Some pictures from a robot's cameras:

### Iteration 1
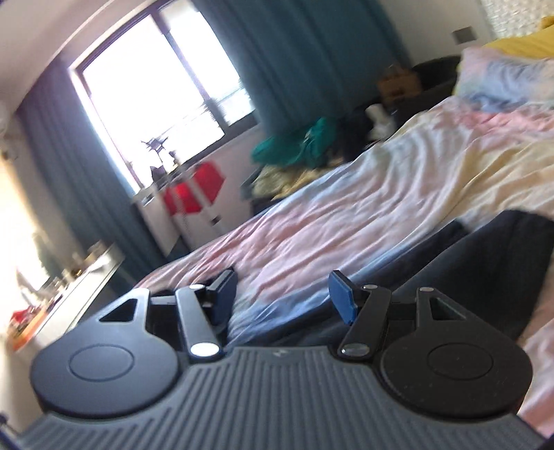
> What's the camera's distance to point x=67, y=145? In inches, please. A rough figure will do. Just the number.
59
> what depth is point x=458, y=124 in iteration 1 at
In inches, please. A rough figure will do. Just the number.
23
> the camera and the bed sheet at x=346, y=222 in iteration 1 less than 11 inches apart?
no

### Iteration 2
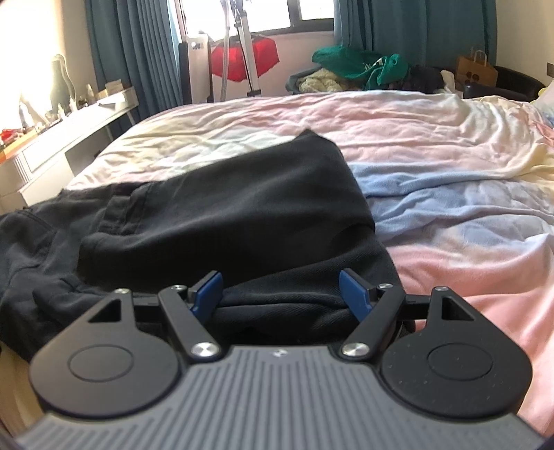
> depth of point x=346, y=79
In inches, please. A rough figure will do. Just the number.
51
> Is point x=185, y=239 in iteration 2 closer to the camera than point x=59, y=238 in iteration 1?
yes
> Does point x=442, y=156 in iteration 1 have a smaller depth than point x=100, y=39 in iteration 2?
yes
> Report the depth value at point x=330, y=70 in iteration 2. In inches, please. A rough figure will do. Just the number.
52
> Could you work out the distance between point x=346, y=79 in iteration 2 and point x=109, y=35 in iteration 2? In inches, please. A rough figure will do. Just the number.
69
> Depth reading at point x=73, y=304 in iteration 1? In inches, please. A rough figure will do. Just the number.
46
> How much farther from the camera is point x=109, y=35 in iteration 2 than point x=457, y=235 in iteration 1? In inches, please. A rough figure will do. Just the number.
35
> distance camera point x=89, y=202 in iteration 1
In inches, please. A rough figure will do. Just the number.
64
